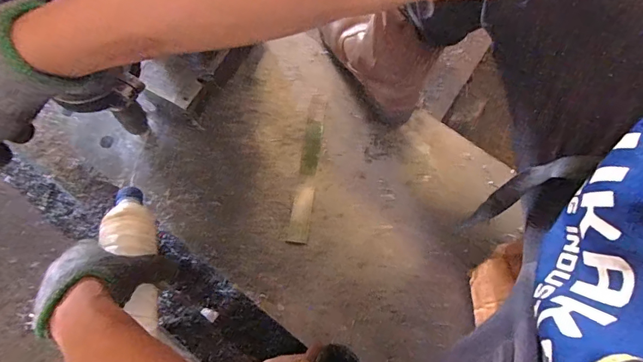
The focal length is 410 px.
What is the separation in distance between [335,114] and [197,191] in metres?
0.277

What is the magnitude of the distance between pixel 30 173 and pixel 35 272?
53.0cm

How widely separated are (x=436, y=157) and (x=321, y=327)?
35.2 cm

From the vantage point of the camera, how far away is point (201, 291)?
2.101 feet

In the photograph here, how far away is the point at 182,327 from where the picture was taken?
610 millimetres

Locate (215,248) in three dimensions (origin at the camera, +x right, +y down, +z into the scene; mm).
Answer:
(-173, 110, 671)

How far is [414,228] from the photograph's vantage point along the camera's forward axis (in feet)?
2.258

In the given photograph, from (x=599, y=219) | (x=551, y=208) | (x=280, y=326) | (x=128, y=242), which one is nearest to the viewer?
(x=599, y=219)

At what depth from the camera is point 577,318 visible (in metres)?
0.280

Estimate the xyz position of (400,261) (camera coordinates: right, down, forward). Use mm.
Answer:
(129, 133, 676)

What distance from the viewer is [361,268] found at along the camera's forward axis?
0.672 m

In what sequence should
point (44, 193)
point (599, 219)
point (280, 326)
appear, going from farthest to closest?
point (44, 193)
point (280, 326)
point (599, 219)

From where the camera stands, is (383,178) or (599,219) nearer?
(599,219)

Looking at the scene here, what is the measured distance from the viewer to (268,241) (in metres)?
0.676

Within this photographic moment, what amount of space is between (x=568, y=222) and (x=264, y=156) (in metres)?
0.496

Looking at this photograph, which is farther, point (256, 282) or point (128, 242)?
point (256, 282)

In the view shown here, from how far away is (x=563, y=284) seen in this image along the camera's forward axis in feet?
1.065

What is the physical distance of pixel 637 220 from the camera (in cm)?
25.4

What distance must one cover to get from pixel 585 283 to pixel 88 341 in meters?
0.365

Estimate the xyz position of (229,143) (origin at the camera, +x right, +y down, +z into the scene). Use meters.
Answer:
(-0.164, -0.066, 0.732)

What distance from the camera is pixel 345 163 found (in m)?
0.712

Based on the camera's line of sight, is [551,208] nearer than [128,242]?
Yes

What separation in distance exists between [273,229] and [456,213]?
307mm
